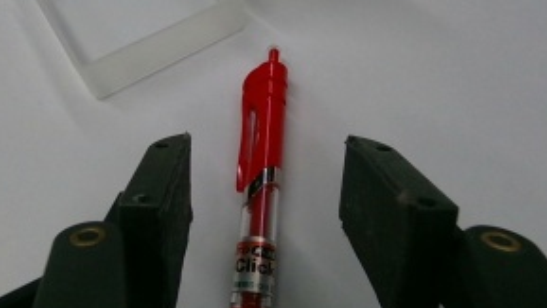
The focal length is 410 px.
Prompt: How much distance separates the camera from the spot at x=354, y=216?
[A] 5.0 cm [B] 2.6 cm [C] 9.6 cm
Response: C

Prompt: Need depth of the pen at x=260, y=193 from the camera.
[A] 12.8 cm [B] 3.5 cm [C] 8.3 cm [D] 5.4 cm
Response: A

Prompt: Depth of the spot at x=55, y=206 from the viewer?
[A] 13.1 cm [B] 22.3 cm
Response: A

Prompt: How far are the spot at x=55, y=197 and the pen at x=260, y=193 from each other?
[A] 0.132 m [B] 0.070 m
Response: B

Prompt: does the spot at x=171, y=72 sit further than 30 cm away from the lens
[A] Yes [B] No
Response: B

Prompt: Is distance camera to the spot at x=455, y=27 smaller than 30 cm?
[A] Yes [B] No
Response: A

